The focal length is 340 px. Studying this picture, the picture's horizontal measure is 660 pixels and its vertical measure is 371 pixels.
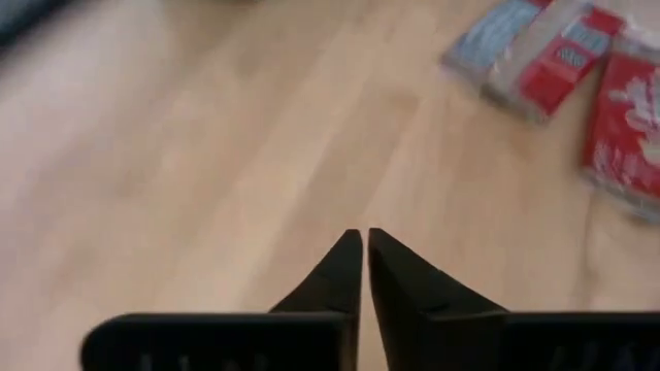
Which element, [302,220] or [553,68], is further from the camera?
[553,68]

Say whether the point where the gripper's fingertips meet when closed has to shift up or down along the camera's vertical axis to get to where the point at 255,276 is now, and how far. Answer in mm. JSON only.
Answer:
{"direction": "down", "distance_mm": 37}

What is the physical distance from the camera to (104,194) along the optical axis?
238 millimetres

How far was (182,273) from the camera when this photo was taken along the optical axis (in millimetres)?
214

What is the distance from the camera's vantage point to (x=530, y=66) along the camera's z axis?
28.4cm

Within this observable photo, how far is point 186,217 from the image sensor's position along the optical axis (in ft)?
0.757

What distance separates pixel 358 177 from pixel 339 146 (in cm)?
3.0

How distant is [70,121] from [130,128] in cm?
5.0

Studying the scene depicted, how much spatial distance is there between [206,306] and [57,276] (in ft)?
0.330

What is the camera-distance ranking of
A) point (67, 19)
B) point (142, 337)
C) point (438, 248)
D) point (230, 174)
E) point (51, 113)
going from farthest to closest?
point (67, 19)
point (51, 113)
point (230, 174)
point (438, 248)
point (142, 337)

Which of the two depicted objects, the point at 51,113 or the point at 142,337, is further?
the point at 51,113

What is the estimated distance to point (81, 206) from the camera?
9.20 inches

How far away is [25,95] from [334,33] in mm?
270

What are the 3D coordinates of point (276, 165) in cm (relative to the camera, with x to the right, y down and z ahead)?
(-4.2, -1.8, 25.0)

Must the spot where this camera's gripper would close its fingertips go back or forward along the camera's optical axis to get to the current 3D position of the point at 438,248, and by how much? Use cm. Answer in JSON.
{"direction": "forward", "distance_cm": 11.4}

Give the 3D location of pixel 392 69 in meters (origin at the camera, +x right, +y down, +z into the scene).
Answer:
(0.053, -0.105, 0.294)

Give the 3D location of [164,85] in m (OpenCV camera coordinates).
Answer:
(-0.144, -0.089, 0.283)

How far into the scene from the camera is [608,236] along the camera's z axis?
22.8 cm

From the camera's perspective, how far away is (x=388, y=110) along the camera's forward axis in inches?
10.80

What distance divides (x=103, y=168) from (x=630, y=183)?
0.382 m

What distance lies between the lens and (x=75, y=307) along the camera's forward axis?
0.668ft

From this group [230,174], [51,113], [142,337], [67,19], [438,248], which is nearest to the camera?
[142,337]

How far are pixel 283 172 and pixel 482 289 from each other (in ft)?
0.513

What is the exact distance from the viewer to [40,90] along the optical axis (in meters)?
0.279

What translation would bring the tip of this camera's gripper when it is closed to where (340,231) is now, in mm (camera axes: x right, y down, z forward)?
(-5, 10, 118)

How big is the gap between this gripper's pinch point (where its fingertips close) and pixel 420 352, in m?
0.052

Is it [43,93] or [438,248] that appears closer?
[438,248]
